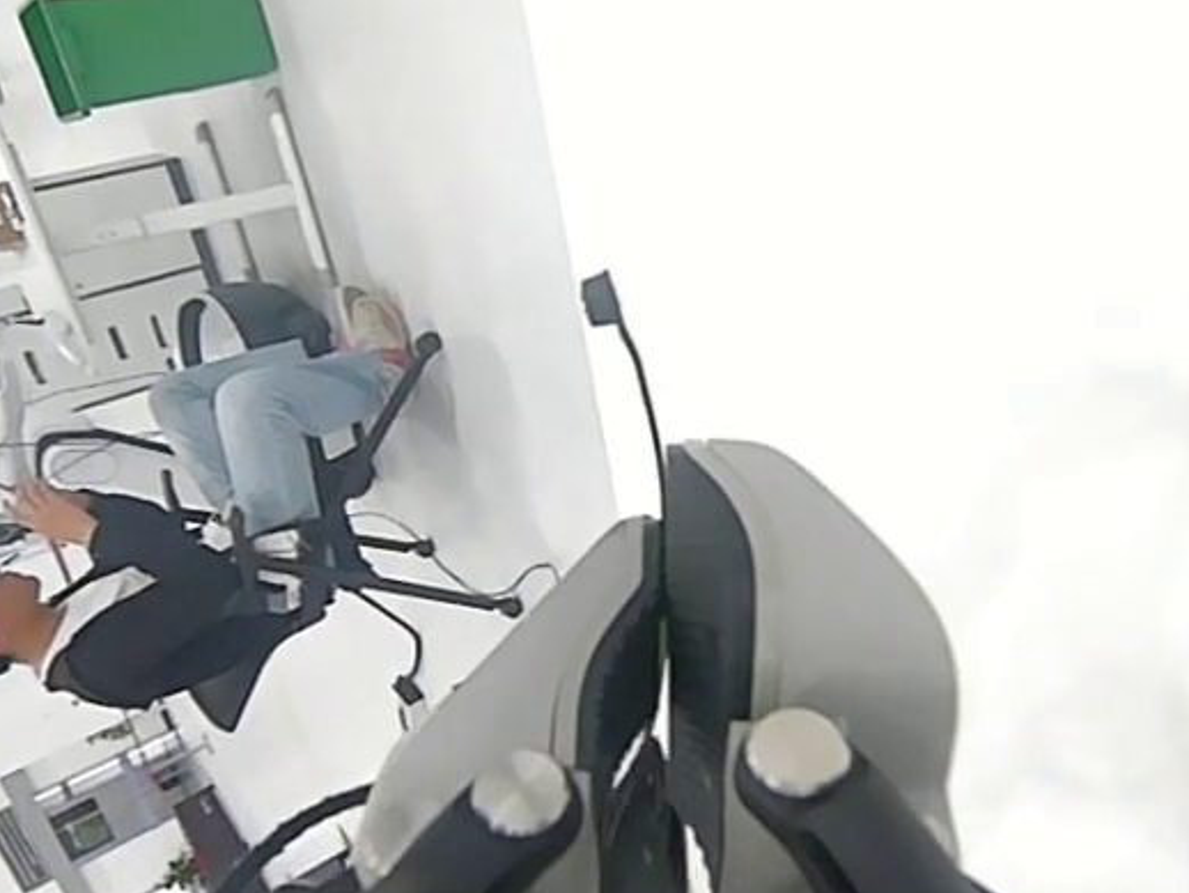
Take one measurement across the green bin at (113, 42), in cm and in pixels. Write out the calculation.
True size ~ 47.6 cm
Edges: (35, 59), (259, 11)
Apparent size = sqrt((259 - 35)**2 + (59 - 11)**2) = 229 px
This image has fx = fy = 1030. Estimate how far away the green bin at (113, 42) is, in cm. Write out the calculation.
Depth = focal length * true size / apparent size = 1030 * 47.6 / 229 = 214.1 cm
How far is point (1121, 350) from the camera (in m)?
0.271
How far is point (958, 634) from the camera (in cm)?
36.1
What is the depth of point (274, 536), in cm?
210.5
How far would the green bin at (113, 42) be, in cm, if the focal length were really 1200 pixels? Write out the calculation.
Depth = focal length * true size / apparent size = 1200 * 47.6 / 229 = 249.4 cm
